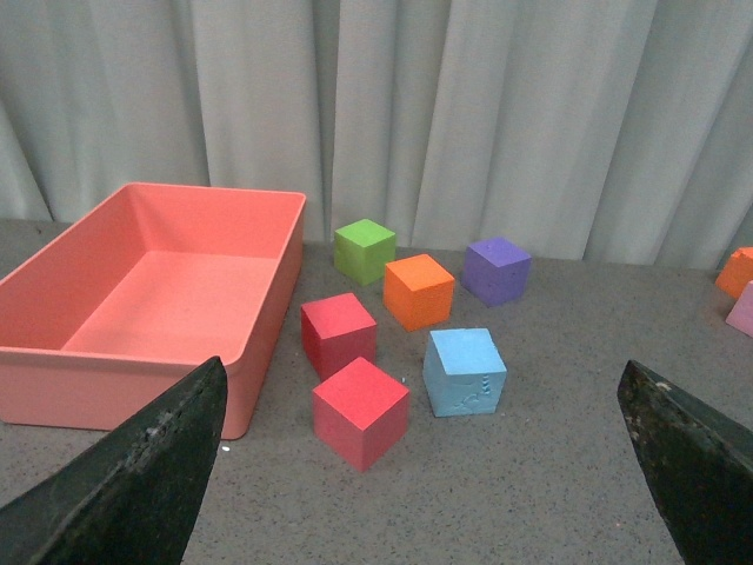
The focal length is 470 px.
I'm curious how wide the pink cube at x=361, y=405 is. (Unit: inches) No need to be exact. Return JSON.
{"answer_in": 3}
